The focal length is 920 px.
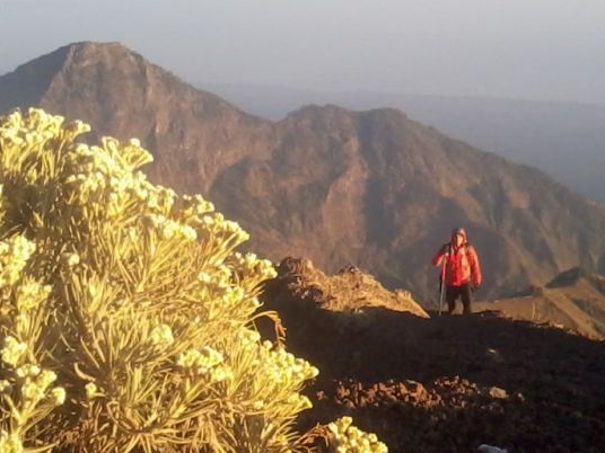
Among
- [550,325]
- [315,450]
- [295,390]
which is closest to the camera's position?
[295,390]

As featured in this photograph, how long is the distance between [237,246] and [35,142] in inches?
45.1

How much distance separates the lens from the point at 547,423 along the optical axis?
5756mm

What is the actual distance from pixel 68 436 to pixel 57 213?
1.09 meters

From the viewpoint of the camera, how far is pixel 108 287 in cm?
338

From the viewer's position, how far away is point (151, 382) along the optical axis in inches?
121

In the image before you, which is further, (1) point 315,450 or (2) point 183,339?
(1) point 315,450

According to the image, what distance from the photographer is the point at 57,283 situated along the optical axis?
11.5 ft

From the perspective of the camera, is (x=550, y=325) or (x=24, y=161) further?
(x=550, y=325)

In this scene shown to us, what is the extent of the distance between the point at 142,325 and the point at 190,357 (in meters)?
0.19

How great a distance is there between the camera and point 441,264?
13226mm

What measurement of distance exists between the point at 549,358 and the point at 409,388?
277 centimetres

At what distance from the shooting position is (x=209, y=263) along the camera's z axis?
3.68 metres

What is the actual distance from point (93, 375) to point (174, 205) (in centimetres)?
104

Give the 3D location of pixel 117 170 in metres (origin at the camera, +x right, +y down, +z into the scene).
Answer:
(-0.73, -0.22, 3.74)

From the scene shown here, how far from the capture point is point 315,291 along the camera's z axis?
34.6ft

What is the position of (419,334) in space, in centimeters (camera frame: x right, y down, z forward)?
(120, 111, 946)

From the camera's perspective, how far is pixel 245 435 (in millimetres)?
3342

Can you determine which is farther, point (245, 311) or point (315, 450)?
point (315, 450)

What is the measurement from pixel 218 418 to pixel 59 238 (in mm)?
1039

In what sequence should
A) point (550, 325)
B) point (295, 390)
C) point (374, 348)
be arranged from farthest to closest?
point (550, 325)
point (374, 348)
point (295, 390)

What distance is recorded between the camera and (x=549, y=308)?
28.2 metres

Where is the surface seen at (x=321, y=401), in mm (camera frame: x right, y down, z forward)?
(119, 1111, 5842)
